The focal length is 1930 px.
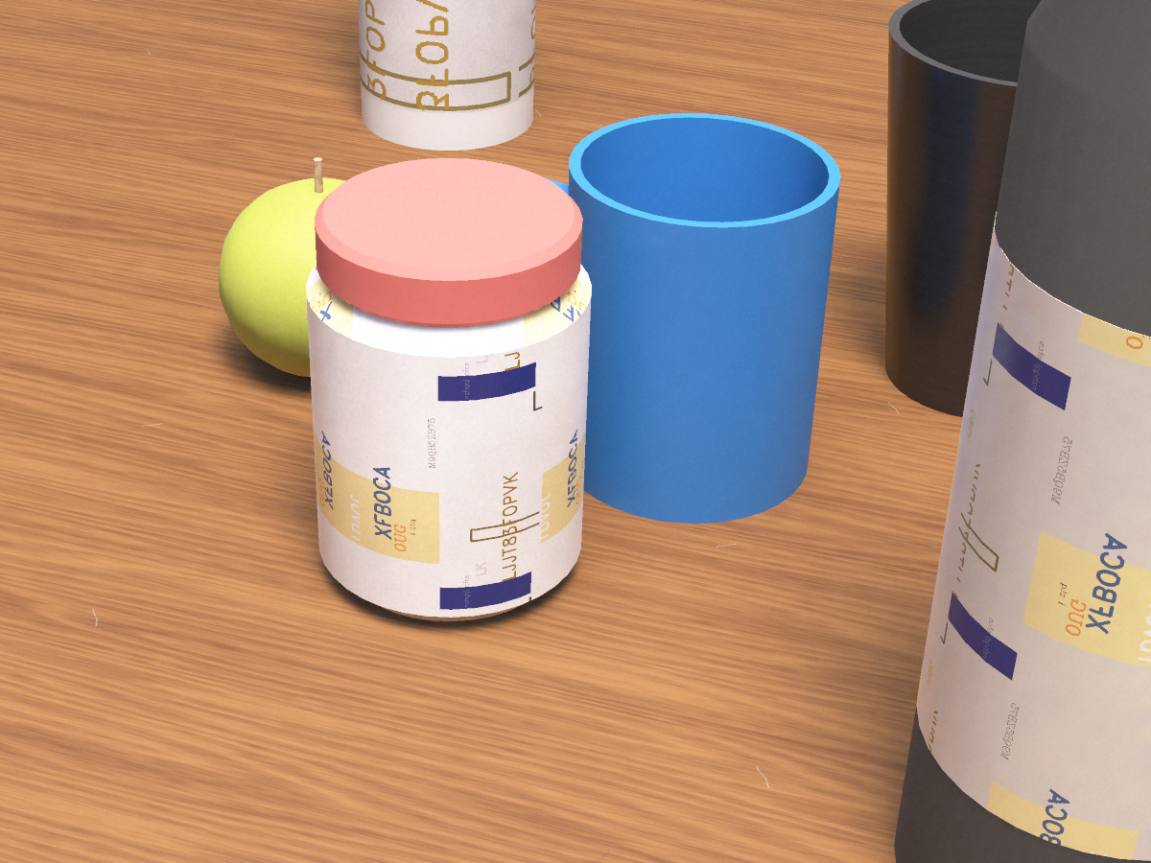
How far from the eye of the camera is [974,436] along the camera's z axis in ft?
1.16

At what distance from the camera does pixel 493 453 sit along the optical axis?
452mm

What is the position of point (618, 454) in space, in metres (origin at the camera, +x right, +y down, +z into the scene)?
(0.011, 0.006, 0.519)

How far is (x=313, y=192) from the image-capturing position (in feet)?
1.84

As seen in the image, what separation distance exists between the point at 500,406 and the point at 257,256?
5.30 inches

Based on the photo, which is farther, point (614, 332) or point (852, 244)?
point (852, 244)

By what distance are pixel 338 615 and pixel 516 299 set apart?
101 mm

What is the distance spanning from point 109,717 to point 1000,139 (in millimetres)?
274

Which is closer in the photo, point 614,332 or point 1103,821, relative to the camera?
point 1103,821

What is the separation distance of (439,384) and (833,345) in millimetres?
203

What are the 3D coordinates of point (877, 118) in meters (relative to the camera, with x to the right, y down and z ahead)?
(0.119, -0.124, 0.763)

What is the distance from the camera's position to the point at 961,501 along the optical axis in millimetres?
362

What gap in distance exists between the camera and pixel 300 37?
0.82 metres

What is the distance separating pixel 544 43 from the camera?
2.693 feet

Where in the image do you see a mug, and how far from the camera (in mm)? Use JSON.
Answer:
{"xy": [702, 311], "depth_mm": 488}

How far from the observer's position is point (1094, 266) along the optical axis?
31.1 cm

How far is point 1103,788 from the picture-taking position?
357 mm

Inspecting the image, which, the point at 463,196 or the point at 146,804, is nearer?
the point at 146,804
